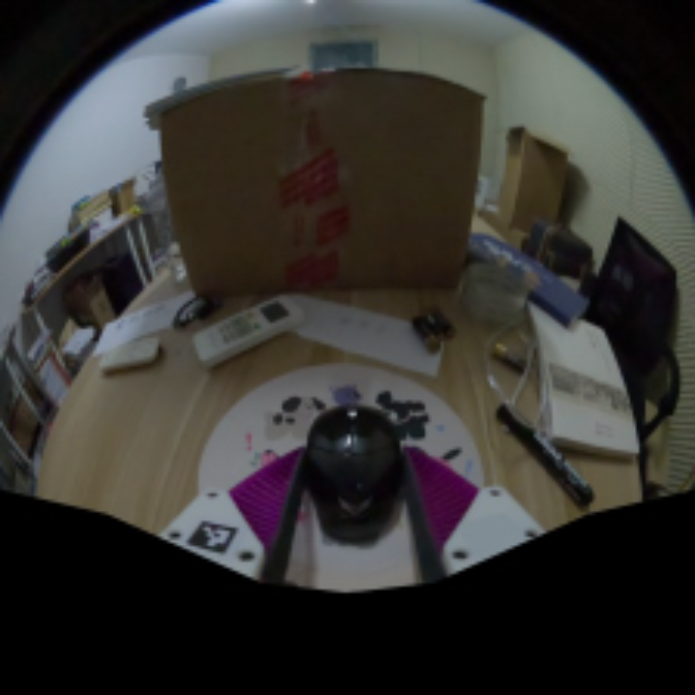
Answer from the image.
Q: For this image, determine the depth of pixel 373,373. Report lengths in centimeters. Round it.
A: 27
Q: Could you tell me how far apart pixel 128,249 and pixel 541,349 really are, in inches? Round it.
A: 101
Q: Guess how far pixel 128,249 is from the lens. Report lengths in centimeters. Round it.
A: 157
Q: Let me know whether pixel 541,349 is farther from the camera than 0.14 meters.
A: yes
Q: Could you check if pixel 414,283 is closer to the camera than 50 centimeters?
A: yes
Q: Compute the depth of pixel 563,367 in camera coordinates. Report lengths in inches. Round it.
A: 10
